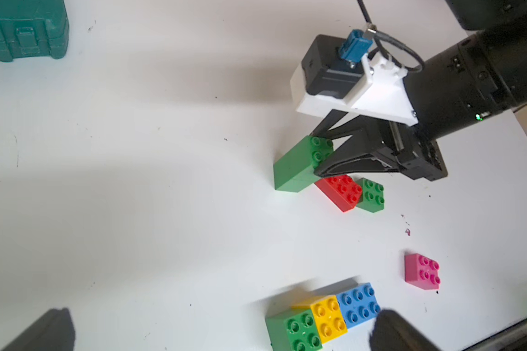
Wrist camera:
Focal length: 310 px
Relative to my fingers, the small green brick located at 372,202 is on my right.
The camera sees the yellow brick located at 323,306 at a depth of 11.3 inches.
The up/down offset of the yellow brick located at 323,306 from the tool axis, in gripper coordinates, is 6.4 inches down.
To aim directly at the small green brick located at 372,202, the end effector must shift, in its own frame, down.
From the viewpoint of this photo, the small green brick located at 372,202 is 15.0 inches away.
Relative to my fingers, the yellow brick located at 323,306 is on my right.
